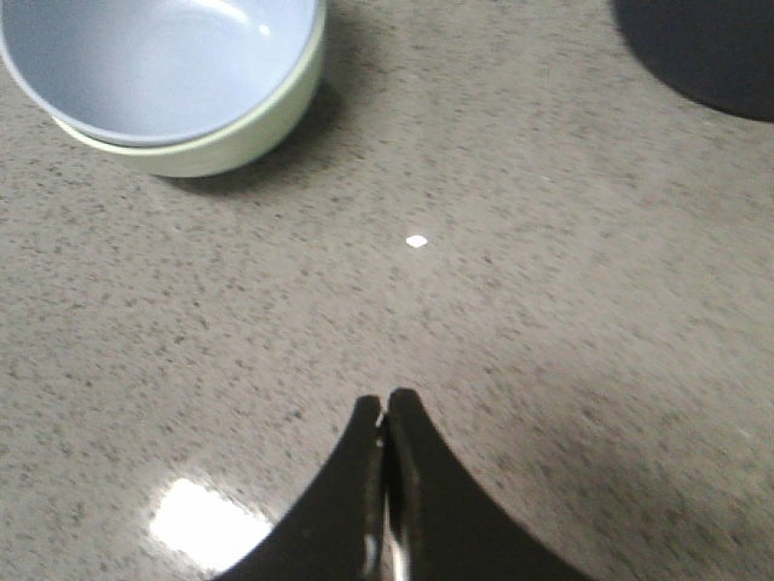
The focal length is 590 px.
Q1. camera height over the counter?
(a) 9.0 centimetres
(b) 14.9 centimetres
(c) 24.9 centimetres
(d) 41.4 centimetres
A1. (c)

